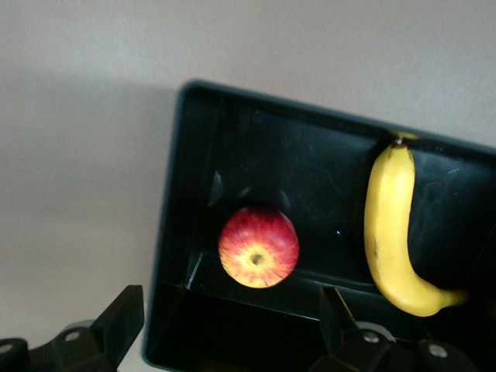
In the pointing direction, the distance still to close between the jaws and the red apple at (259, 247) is 9 centimetres.
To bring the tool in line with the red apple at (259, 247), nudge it right.
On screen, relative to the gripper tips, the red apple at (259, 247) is higher.
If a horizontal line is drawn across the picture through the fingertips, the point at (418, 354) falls below it.
